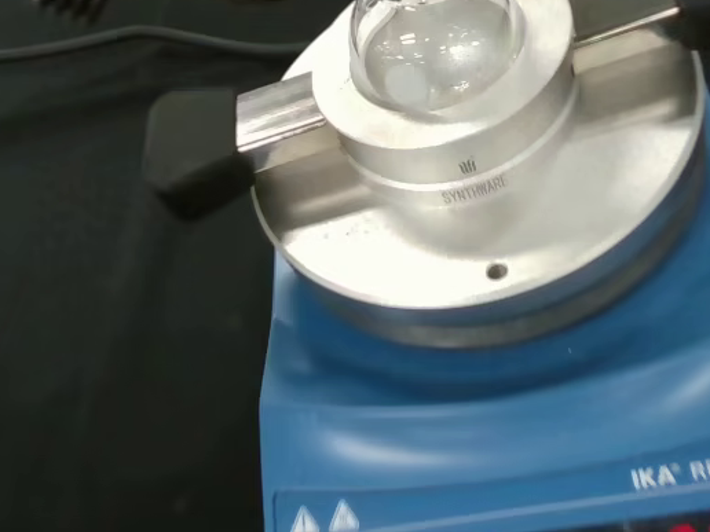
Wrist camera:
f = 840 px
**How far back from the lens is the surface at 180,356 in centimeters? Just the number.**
38.0

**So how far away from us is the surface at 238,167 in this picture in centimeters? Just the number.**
28.0

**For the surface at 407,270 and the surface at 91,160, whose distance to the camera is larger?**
surface at 91,160

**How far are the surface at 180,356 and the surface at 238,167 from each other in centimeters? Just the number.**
13.0

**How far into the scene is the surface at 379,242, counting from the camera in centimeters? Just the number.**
28.4

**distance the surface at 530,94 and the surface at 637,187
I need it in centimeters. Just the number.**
5.0

